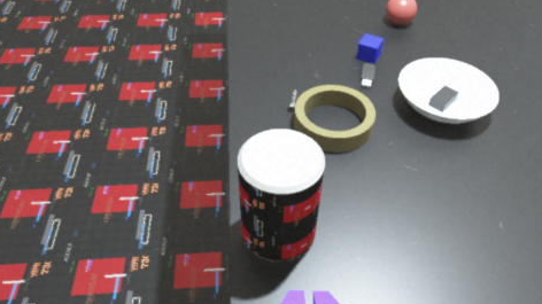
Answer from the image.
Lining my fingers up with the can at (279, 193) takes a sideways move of 0.6 centimeters to the left.
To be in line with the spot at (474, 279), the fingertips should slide 17.7 centimeters to the right.
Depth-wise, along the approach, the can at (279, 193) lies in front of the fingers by 24.0 centimeters.
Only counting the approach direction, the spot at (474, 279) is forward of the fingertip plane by 29.3 centimeters.
